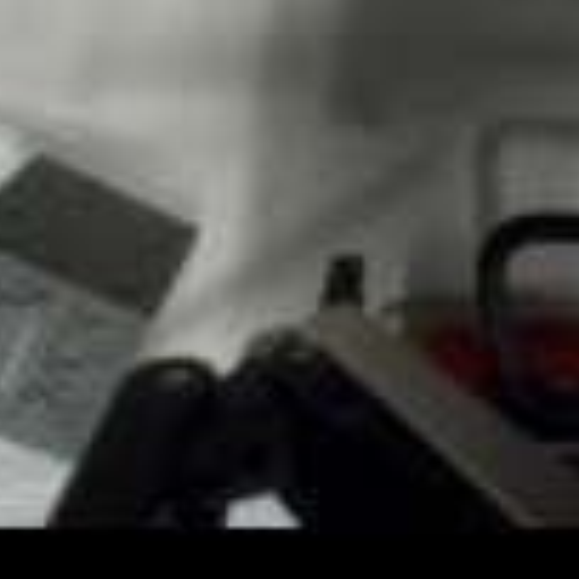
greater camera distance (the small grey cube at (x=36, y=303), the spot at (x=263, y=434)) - The small grey cube at (x=36, y=303).
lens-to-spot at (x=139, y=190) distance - 235 millimeters.
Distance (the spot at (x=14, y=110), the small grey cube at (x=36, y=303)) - 66 millimeters.
